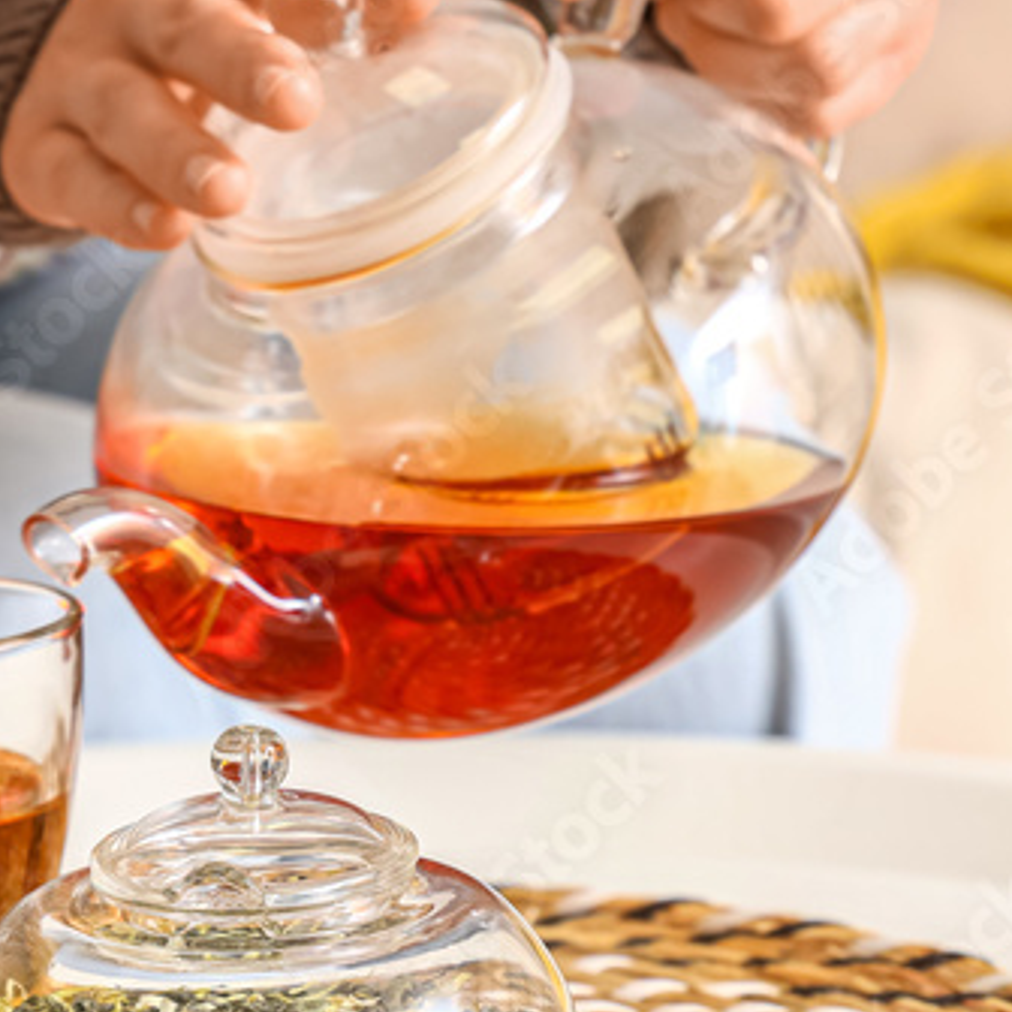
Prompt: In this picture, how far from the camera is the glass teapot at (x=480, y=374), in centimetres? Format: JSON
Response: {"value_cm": 76.8}

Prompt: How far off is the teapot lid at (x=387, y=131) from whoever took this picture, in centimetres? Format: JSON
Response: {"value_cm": 78.5}

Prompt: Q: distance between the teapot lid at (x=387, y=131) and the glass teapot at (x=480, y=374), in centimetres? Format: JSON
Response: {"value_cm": 5.3}

